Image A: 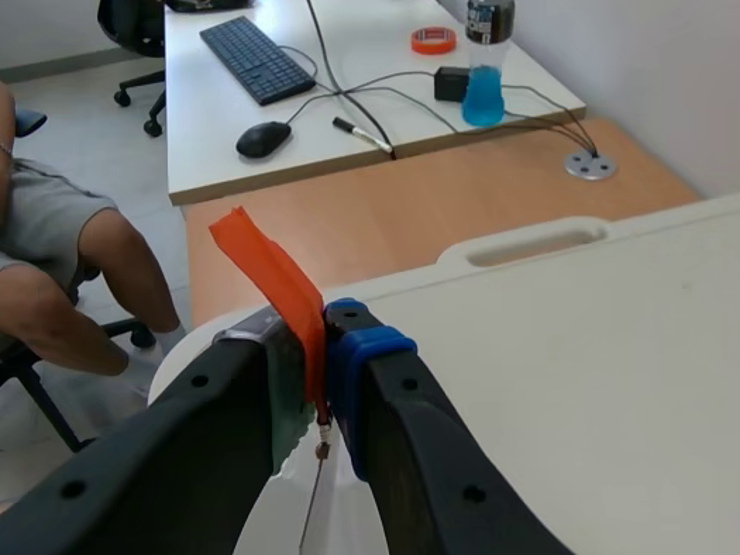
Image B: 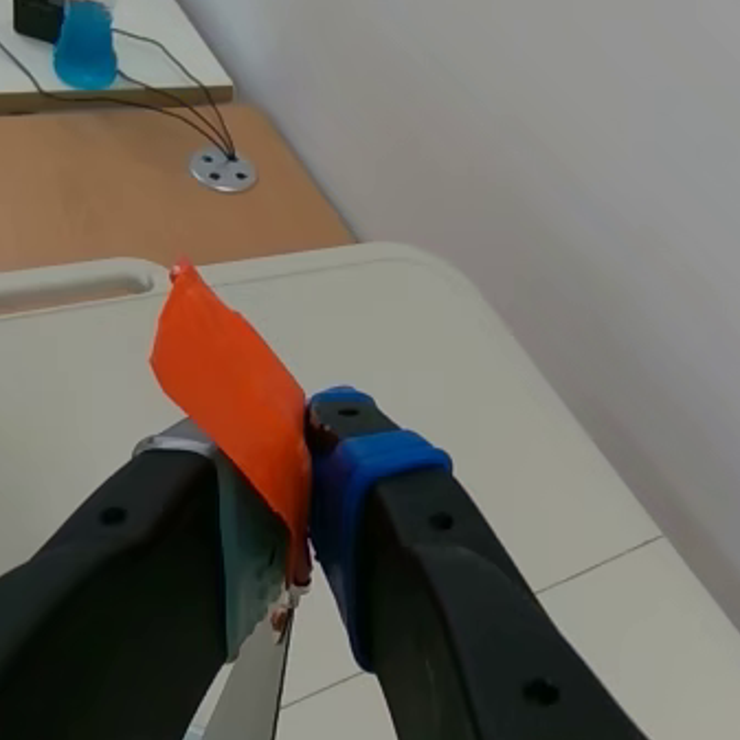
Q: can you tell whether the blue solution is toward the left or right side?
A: Left
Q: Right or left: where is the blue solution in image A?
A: Right
